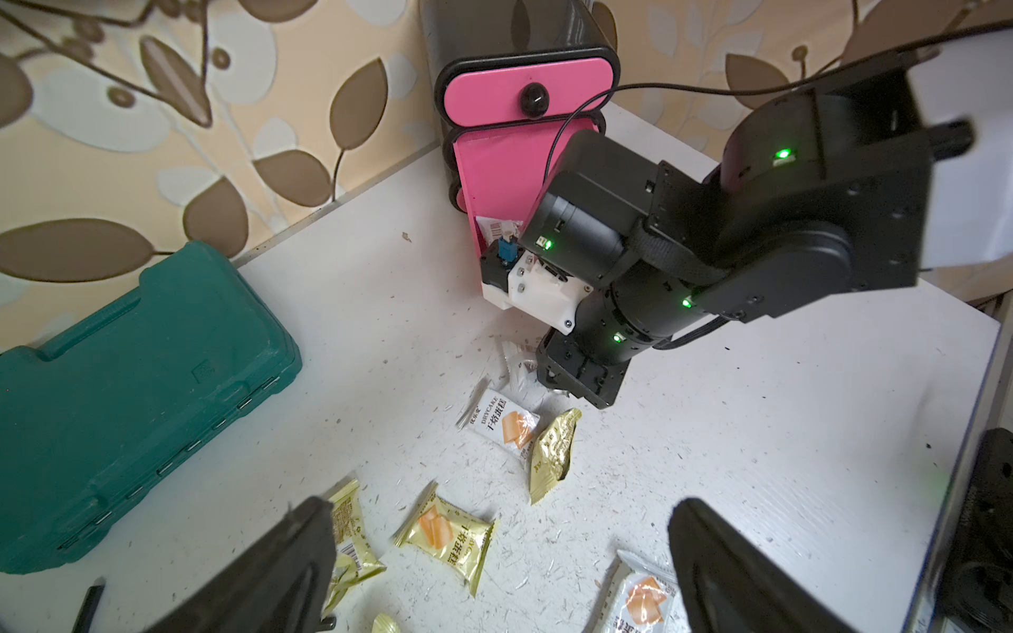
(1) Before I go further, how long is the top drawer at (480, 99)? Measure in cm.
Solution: 18.6 cm
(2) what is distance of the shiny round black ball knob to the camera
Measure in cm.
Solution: 35.4 cm
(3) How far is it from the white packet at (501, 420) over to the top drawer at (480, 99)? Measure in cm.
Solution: 30.1 cm
